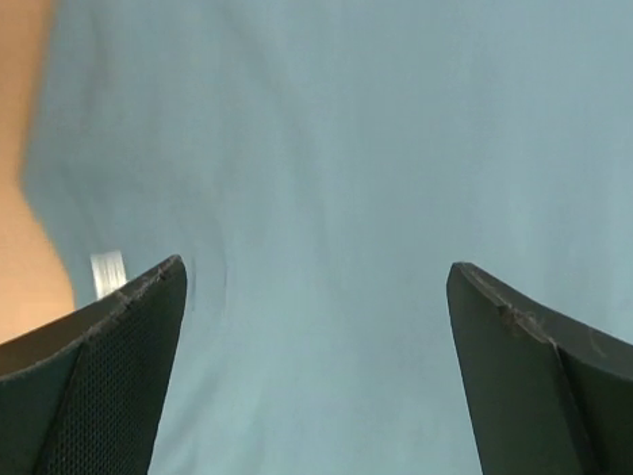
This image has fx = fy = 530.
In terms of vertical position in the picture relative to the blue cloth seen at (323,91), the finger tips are further down.
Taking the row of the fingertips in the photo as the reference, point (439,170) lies above it.
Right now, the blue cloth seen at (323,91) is 0.27m from the gripper tips.
